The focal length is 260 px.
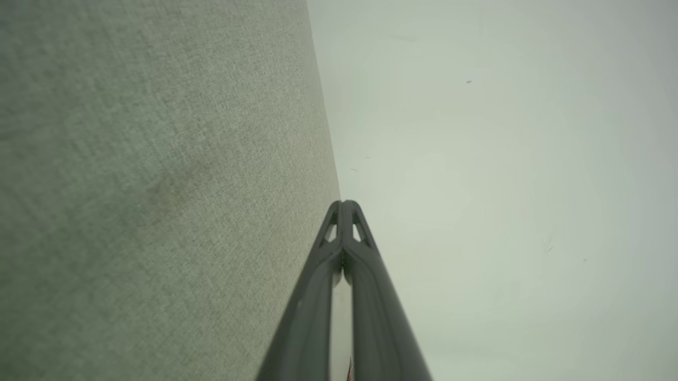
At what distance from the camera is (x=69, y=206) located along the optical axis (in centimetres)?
7.7

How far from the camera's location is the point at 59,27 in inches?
2.79

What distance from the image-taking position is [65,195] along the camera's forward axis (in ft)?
0.247

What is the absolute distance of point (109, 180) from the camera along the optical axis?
8.9cm

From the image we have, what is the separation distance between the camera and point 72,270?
0.077 m

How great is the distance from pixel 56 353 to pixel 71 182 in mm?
52

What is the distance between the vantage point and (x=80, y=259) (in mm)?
79

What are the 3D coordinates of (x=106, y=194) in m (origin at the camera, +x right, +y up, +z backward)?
(-0.080, -0.004, -0.087)

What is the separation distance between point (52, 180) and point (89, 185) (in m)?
0.011

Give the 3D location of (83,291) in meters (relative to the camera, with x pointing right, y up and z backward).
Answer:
(-0.082, -0.035, -0.080)

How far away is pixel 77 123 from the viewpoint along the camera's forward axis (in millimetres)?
78

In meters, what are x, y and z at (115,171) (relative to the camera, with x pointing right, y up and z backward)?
(-0.079, 0.005, -0.091)

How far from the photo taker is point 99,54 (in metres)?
0.084

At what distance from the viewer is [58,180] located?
0.073 metres
